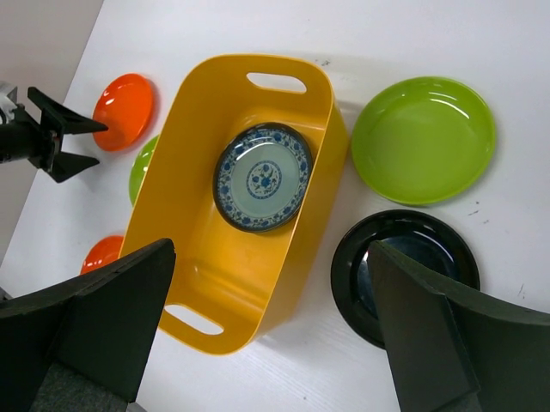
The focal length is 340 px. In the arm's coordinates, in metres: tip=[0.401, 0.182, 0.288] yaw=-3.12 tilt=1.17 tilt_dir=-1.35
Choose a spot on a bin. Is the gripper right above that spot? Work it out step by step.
Bin: pixel (233, 284)
Where the gripper would land: (379, 274)
Error right in the picture ~ -0.195 m
Error up in the picture ~ -0.009 m
Picture right, in the arm's axes = (cos(yaw), sin(yaw)) = (cos(-3.12), sin(-3.12)) = (-1.000, -0.022)
Picture up, in the arm's axes = (-sin(yaw), cos(yaw)) = (0.022, -1.000)
Move = error right * picture right + error up * picture up = -0.195 * (-1.000, -0.022) + (-0.009) * (0.022, -1.000) = (0.195, 0.013) m
New position = tip + move = (0.401, 0.182) + (0.195, 0.013) = (0.596, 0.195) m
Length of the move = sqrt(0.195**2 + 0.013**2) = 0.195 m
Lined up (within 0.02 m)? 0.195 >= 0.02, so no
